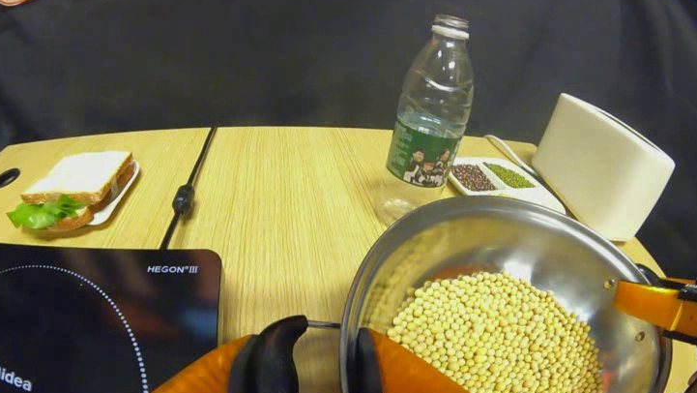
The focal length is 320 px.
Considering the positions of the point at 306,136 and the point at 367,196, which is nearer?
the point at 367,196

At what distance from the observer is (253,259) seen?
24.2cm

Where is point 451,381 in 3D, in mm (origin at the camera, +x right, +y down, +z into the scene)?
(39, 72, 86)

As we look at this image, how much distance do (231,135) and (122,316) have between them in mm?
388

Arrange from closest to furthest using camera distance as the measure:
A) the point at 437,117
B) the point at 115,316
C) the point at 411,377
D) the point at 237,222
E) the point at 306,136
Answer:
the point at 411,377
the point at 115,316
the point at 437,117
the point at 237,222
the point at 306,136

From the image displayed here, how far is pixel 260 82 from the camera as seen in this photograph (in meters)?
0.463

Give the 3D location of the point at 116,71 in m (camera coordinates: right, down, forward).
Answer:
(-0.379, -0.248, 0.371)

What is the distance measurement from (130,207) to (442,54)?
33.8 cm

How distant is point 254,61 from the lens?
434 mm

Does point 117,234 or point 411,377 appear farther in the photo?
point 117,234

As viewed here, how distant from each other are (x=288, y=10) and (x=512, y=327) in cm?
52.0

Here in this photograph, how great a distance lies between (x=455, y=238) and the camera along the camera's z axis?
0.220m

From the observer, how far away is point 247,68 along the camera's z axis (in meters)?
0.439

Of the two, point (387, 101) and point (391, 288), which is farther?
point (387, 101)

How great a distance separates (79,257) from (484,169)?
434mm

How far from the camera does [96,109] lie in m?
0.405

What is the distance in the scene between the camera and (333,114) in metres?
0.530

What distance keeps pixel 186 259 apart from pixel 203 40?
1.328 ft

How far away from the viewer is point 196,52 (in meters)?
0.396

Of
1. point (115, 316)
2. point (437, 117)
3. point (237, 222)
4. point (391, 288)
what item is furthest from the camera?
point (237, 222)

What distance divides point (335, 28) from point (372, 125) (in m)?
0.210

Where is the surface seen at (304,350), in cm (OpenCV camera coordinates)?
(-2.5, 11.5, 17.8)

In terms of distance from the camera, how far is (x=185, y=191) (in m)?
0.276
